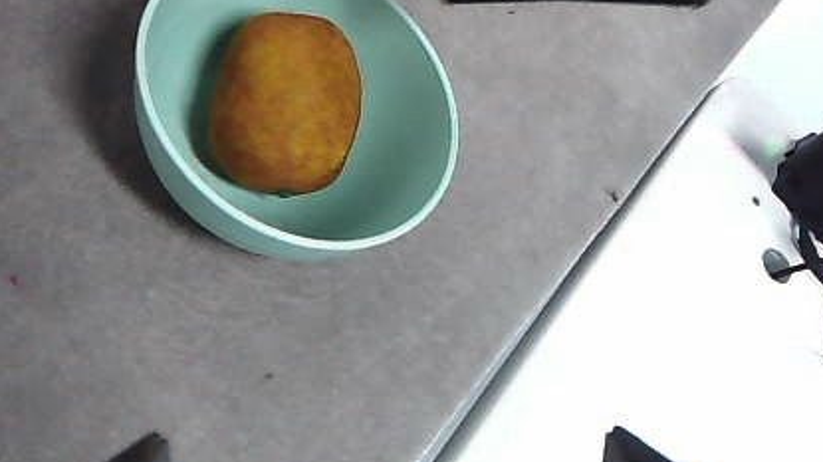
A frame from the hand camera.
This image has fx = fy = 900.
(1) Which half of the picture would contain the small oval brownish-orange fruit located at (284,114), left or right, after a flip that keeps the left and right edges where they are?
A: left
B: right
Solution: A
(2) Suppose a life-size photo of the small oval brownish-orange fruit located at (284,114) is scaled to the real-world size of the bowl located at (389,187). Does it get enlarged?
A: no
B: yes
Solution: B
